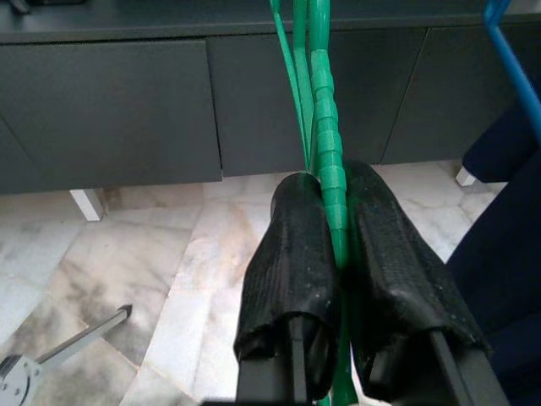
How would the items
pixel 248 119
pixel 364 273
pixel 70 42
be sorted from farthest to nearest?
pixel 248 119 > pixel 70 42 > pixel 364 273

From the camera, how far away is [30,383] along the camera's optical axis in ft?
1.490

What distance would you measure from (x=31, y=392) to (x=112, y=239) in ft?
1.718

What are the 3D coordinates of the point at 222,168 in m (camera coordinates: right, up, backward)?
(-0.111, 0.067, -0.774)

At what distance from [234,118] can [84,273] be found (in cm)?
57.1

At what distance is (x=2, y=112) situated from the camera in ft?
1.999

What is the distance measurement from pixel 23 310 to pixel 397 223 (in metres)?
1.000

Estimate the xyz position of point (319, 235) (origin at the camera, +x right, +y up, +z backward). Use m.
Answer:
(0.009, -0.007, -0.064)

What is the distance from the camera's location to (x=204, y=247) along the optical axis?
93.7 cm

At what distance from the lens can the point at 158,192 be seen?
3.496 feet

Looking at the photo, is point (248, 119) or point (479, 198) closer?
point (248, 119)

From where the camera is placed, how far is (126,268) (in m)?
0.891

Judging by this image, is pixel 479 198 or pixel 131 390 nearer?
pixel 131 390

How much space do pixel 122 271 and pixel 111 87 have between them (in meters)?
0.489

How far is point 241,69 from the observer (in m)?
0.605

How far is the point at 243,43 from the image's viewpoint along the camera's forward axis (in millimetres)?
571

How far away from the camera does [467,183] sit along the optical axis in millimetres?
1078

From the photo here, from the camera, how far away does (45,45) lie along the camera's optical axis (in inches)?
21.10

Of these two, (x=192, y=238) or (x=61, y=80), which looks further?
(x=192, y=238)

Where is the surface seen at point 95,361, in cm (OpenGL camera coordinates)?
(-38.1, -35.2, -74.0)

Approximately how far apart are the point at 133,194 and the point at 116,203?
0.183 feet

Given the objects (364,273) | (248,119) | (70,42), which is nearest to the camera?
(364,273)

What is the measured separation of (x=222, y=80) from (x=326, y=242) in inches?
23.63
